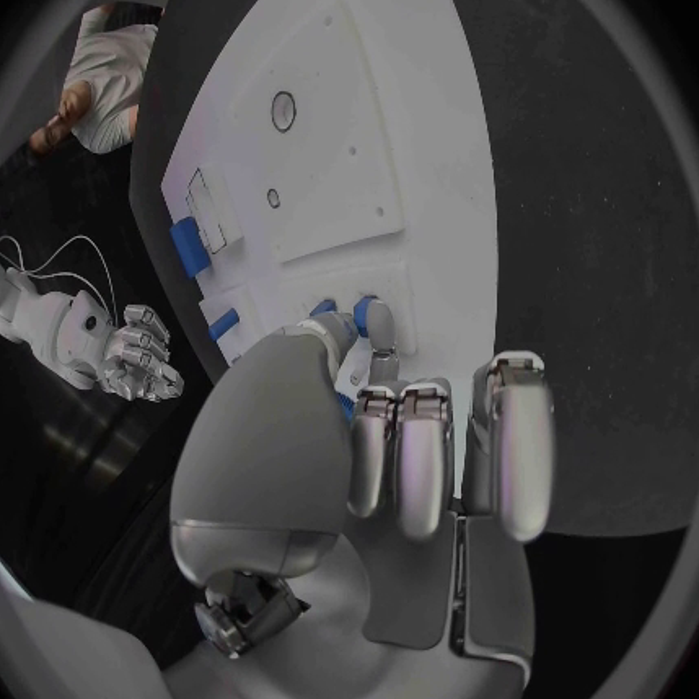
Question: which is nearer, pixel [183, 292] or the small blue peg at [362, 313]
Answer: the small blue peg at [362, 313]

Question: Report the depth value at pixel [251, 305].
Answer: around 22.8 cm

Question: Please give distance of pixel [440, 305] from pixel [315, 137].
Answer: around 10.8 cm

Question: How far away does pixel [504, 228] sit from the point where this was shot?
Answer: around 8.8 cm

